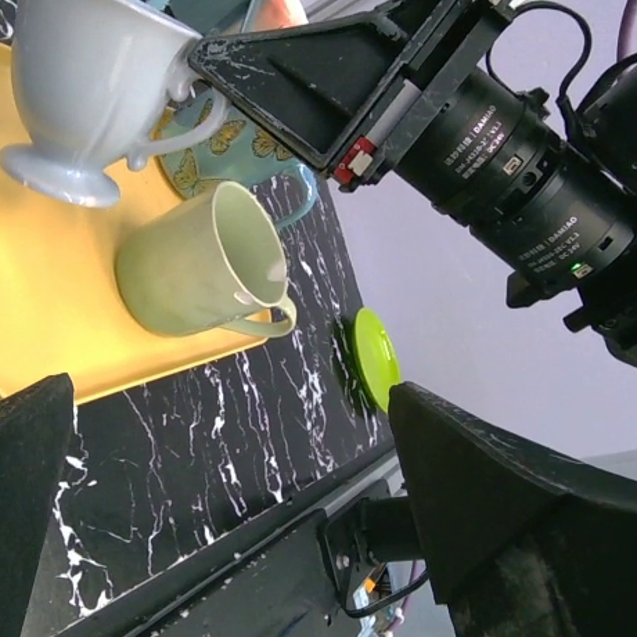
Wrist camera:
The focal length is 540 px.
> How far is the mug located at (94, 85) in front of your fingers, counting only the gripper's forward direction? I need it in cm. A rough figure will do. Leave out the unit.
15
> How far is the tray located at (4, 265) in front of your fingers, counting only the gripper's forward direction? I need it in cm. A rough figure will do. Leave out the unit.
13
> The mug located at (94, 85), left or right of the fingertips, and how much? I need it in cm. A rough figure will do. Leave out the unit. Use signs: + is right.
-6
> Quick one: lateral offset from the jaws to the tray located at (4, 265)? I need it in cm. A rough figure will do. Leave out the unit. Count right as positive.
-13
